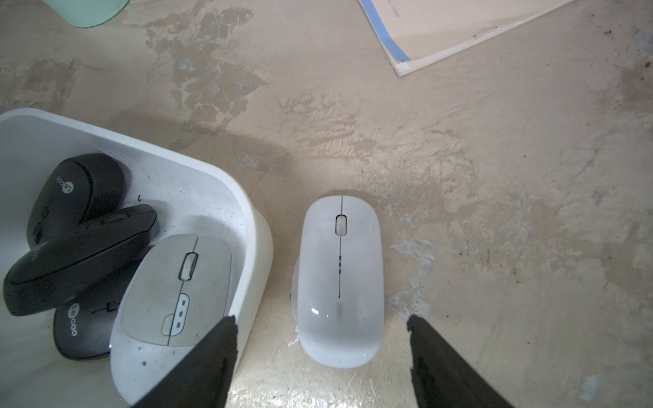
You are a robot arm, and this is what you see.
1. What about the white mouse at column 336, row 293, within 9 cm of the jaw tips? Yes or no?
Yes
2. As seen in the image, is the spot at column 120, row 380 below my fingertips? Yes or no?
Yes
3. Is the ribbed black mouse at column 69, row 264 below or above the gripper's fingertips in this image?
Above
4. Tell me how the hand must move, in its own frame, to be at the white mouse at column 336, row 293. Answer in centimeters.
right 0.8 / down 2.6 / forward 4.4
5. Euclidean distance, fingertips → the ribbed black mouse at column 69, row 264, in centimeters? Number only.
18.2
